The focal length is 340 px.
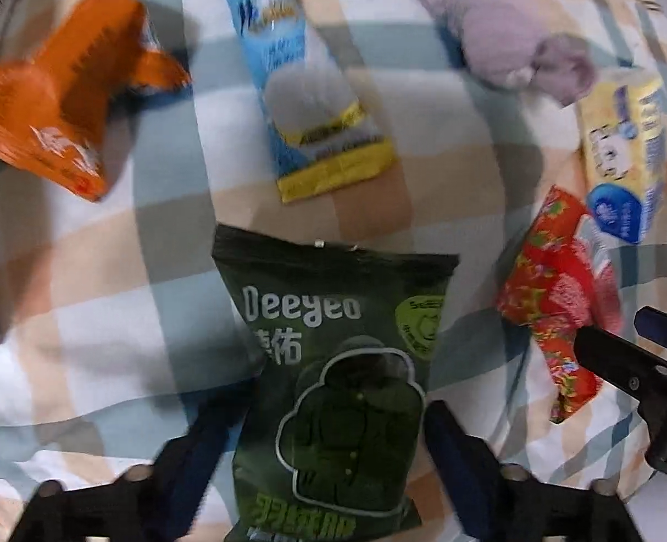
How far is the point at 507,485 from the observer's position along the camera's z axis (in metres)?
0.060

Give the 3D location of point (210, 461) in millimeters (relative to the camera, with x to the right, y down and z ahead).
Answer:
(-36, 54, 82)

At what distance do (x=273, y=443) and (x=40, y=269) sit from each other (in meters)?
0.106

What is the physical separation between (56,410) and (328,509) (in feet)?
0.359

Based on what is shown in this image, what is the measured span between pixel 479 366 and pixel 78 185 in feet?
0.534

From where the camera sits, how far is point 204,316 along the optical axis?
3.98 inches

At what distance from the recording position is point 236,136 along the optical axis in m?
0.103

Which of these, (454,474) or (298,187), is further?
(298,187)

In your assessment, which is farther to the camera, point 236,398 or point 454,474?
point 236,398

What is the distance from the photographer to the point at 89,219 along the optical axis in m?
0.094

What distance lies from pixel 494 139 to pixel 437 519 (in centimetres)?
17.1

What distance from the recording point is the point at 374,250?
0.104 meters

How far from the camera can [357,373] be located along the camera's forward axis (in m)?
0.094

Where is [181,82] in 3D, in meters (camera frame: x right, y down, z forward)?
(-0.052, -0.069, 0.097)

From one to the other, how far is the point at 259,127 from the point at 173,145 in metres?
0.029

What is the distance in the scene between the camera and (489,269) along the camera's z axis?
119 millimetres

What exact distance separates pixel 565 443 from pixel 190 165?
0.232 metres

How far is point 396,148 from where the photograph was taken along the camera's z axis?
0.363ft

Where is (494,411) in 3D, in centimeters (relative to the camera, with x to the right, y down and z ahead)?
(7.2, 6.0, 12.7)

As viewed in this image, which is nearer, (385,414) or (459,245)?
(385,414)

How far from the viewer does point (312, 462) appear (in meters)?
0.090
